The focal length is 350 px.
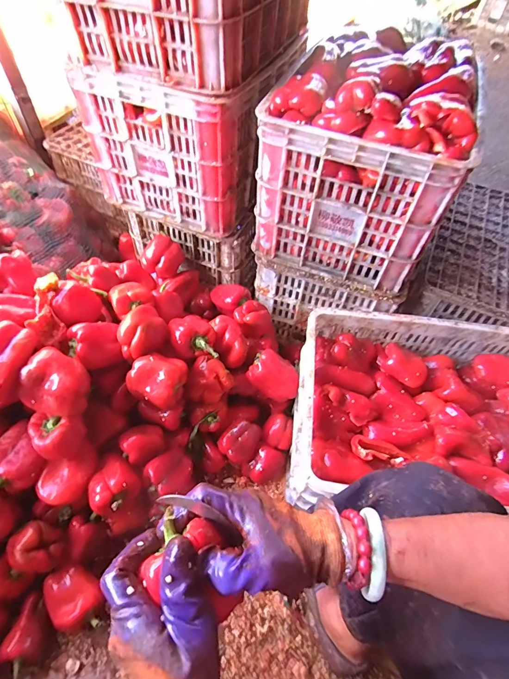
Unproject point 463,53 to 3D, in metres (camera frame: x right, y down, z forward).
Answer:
(0.435, -0.595, 0.738)

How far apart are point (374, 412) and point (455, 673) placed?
369mm

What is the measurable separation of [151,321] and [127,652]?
1.705 ft

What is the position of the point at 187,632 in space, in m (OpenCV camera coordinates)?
(-0.047, 0.204, 0.247)

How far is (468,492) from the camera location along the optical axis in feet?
1.227

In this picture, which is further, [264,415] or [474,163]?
[264,415]

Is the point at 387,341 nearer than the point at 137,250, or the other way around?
the point at 387,341

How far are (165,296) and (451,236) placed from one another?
724mm

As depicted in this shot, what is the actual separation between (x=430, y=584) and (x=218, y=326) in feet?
1.938

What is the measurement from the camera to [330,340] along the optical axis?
0.739 metres

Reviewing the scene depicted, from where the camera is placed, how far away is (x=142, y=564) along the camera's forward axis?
286mm

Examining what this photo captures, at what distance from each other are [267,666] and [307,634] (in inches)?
3.38

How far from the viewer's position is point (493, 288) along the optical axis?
0.798m

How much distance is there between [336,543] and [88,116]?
0.845 meters

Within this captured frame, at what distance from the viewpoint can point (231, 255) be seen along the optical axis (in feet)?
2.893

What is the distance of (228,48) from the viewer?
549mm

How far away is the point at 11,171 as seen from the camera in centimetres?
88.1

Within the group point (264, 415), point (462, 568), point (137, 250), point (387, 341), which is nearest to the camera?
point (462, 568)

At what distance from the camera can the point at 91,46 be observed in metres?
0.606

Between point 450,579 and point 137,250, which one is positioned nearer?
point 450,579

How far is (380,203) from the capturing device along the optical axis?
606mm

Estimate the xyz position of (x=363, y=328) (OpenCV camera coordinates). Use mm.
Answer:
(230, -23, 746)

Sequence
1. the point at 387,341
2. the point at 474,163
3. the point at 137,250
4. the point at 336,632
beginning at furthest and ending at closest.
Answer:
the point at 137,250
the point at 387,341
the point at 336,632
the point at 474,163
